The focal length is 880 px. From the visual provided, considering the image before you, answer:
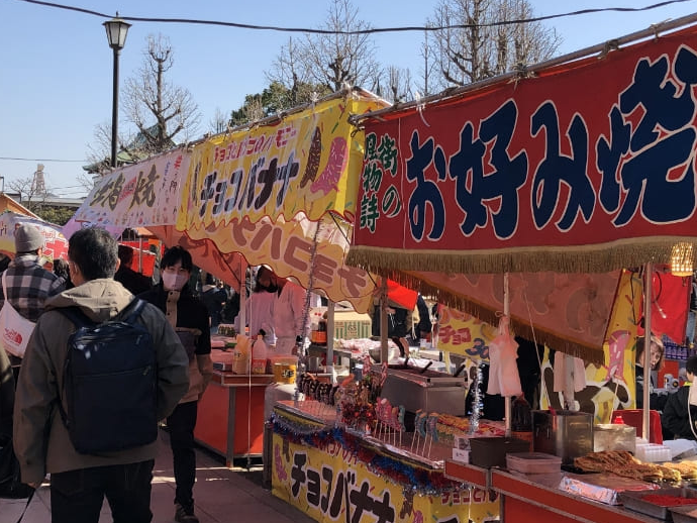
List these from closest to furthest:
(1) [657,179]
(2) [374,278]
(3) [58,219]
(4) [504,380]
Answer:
1. (1) [657,179]
2. (4) [504,380]
3. (2) [374,278]
4. (3) [58,219]

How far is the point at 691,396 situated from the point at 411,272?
13.7 feet

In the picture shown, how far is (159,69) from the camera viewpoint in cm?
3001

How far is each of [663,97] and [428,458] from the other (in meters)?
2.67

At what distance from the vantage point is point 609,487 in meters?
4.42

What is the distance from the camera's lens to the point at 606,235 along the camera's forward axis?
13.5ft

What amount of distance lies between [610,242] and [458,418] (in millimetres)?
2138

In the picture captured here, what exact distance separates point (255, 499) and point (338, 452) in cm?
127

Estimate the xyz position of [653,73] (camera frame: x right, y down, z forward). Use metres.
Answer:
(1.36, -0.84, 3.93)

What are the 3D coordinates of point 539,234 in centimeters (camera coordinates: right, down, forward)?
(99, -14, 459)

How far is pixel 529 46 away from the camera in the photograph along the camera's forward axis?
25243 millimetres

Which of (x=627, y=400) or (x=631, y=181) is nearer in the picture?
(x=631, y=181)

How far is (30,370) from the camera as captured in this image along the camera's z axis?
3.73 metres

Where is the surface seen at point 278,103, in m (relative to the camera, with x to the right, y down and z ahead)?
(-2.66, -5.98, 33.03)

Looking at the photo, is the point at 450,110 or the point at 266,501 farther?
the point at 266,501

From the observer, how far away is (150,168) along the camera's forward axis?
11737mm

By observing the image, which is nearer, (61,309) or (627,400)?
(61,309)

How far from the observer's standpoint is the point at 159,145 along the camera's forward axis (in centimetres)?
3051

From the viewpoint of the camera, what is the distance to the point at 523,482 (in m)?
4.70

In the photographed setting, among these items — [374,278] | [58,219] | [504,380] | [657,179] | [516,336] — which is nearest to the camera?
[657,179]

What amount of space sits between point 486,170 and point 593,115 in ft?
3.06

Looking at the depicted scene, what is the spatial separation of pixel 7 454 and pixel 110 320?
2.57 feet

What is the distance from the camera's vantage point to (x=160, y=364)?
4.01m
